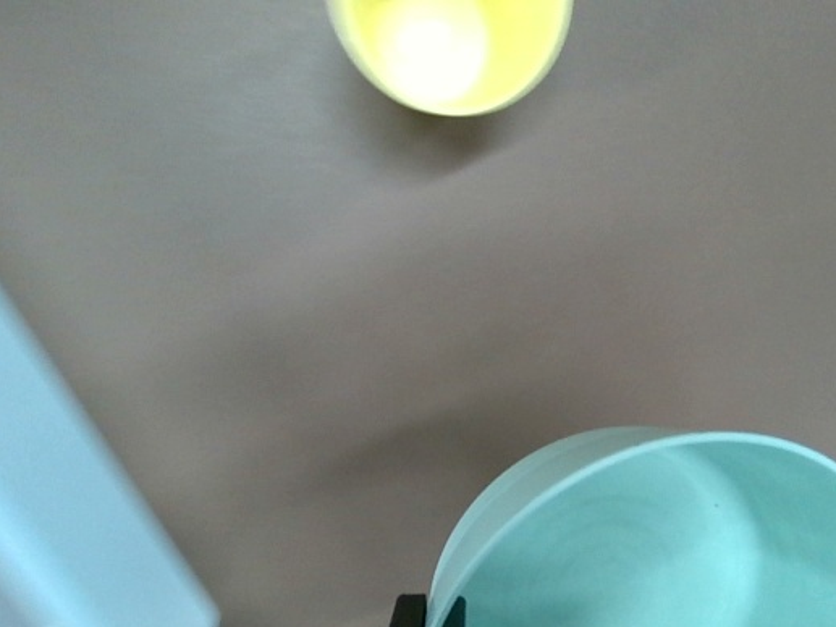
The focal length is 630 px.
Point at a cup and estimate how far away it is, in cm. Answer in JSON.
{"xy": [448, 57], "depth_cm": 27.0}
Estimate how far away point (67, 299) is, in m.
0.29
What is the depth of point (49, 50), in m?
0.25
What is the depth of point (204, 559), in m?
0.34
